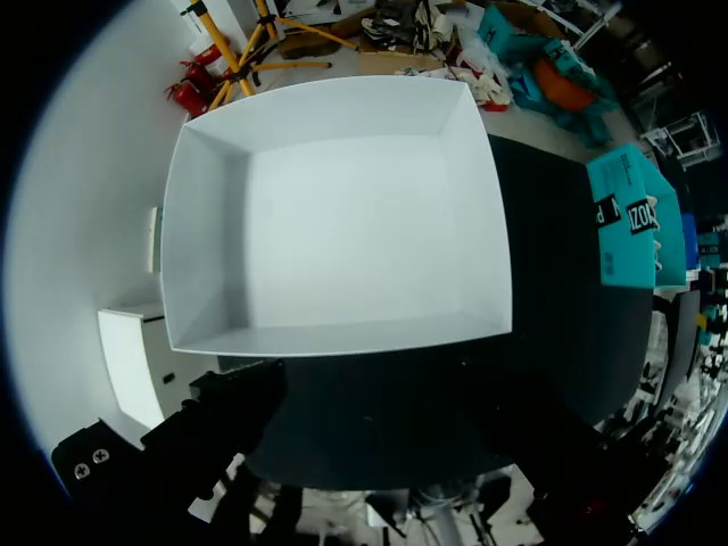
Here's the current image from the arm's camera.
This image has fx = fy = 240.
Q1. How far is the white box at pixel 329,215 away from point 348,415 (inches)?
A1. It comes to 12.5 inches.

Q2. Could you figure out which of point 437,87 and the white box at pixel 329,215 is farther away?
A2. The farther one is the white box at pixel 329,215.

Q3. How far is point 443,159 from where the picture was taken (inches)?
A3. 13.4 inches or so.

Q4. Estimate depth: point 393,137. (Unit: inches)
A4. 13.4 inches.

